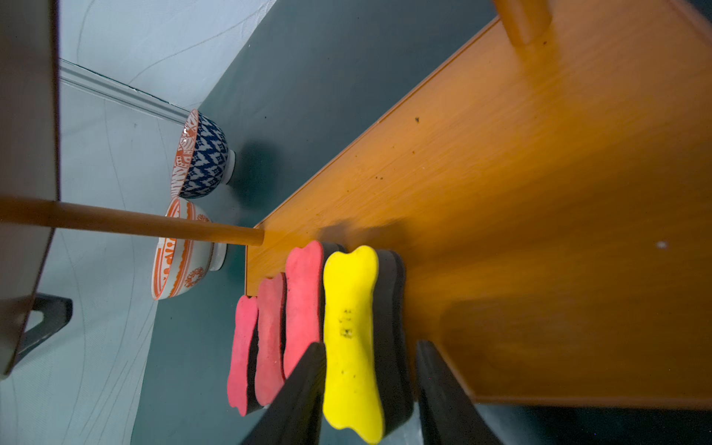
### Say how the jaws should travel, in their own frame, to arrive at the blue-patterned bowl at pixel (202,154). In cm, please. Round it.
left 20 cm / up 2 cm / forward 24 cm

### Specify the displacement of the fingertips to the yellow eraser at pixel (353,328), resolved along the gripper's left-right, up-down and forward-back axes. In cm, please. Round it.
left 1 cm / up 0 cm / forward 1 cm

